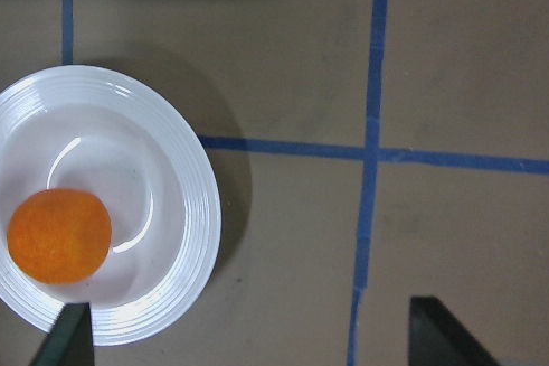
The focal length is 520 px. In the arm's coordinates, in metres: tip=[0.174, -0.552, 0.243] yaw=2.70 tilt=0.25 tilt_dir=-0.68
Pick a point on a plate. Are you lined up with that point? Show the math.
Plate: pixel (84, 128)
Spot straight below the gripper: (302, 180)
Error right in the image ≈ -0.172 m
Error up in the image ≈ 0.043 m
Image right, in the arm's axes = (cos(yaw), sin(yaw)) = (cos(2.70), sin(2.70)) = (-0.904, 0.427)
Image up, in the arm's axes = (-sin(yaw), cos(yaw)) = (-0.427, -0.904)
Move = error right * image right + error up * image up = -0.172 * (-0.904, 0.427) + 0.043 * (-0.427, -0.904) = (0.137, -0.112) m
New position = tip + move = (0.174, -0.552) + (0.137, -0.112) = (0.311, -0.664) m
Length of the move = sqrt(0.137^2 + (-0.112)^2) = 0.177 m
Lined up (within 0.02 m)? 0.177 >= 0.02, so no
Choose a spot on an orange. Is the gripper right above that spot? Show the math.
Orange: pixel (58, 228)
Spot straight below the gripper: (302, 180)
Error right in the image ≈ -0.171 m
Error up in the image ≈ -0.028 m
Image right, in the arm's axes = (cos(yaw), sin(yaw)) = (cos(2.70), sin(2.70)) = (-0.904, 0.427)
Image up, in the arm's axes = (-sin(yaw), cos(yaw)) = (-0.427, -0.904)
Move = error right * image right + error up * image up = -0.171 * (-0.904, 0.427) + (-0.028) * (-0.427, -0.904) = (0.167, -0.048) m
New position = tip + move = (0.174, -0.552) + (0.167, -0.048) = (0.341, -0.600) m
Length of the move = sqrt(0.167^2 + (-0.048)^2) = 0.174 m
Lined up (within 0.02 m)? 0.174 >= 0.02, so no
